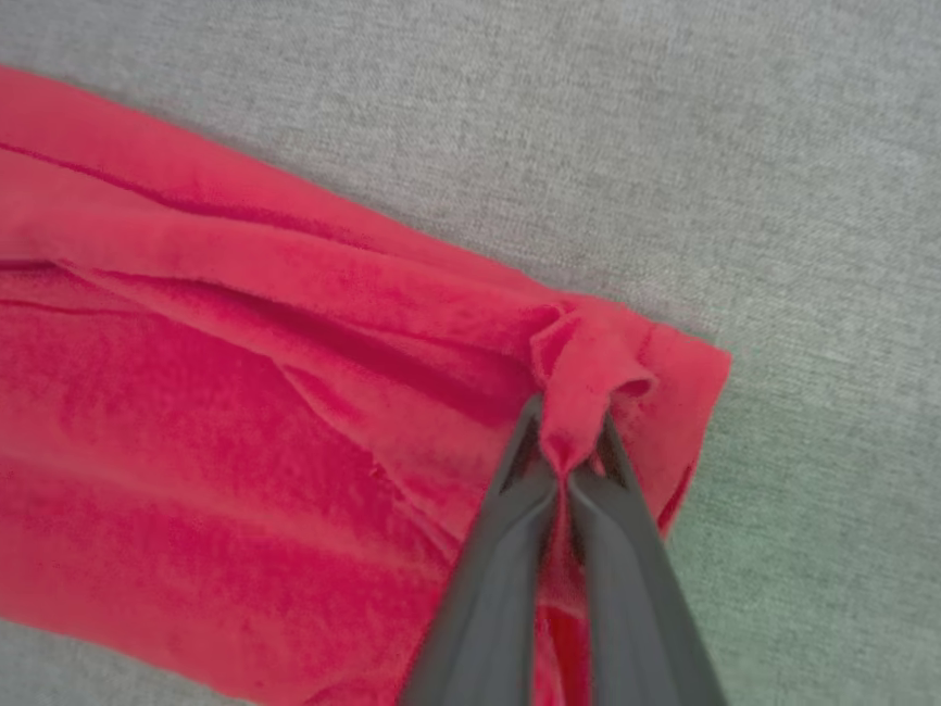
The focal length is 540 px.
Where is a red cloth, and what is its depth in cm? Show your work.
Location: (200, 376)
Edge pixels: (139, 657), (299, 179)
Size in the image = √((299 - 139)² + (657 - 179)²) = 504 px
Actual size ≈ 11.9 cm
Distance = focal length × actual size / size in the image = 540 × 11.9 / 504 = 12.8 cm
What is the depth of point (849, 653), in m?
0.118
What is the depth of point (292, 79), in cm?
13.6
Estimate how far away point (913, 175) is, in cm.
12.7
